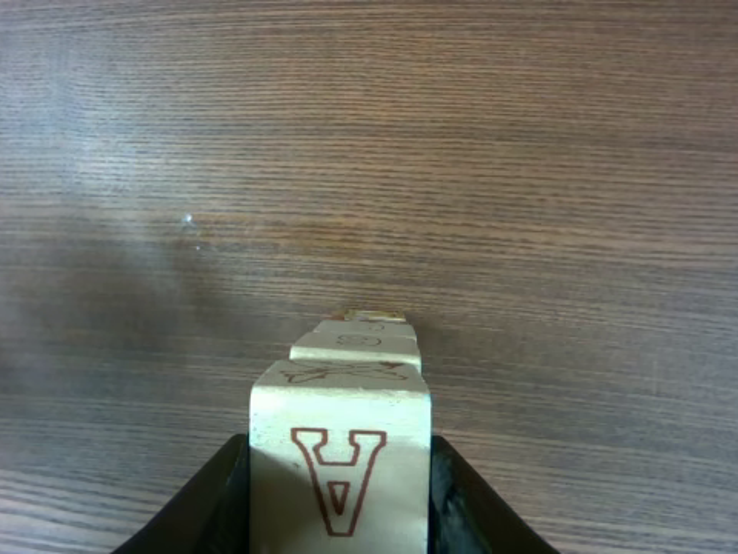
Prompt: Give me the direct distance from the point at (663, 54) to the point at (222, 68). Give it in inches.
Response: 7.9 inches

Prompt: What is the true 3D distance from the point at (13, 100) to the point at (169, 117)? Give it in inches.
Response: 3.3 inches

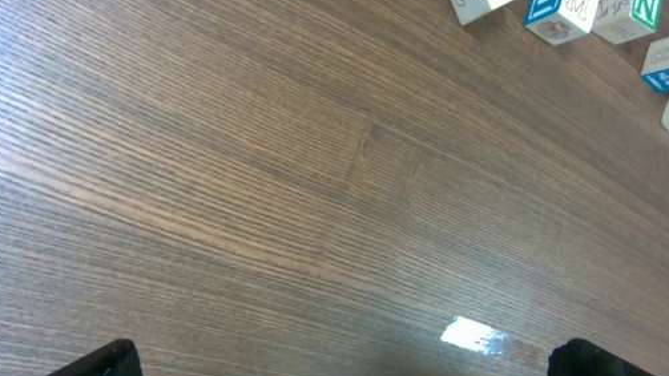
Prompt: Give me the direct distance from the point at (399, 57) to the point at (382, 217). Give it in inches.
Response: 3.7 inches

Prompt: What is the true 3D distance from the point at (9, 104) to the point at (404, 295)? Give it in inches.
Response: 8.6 inches

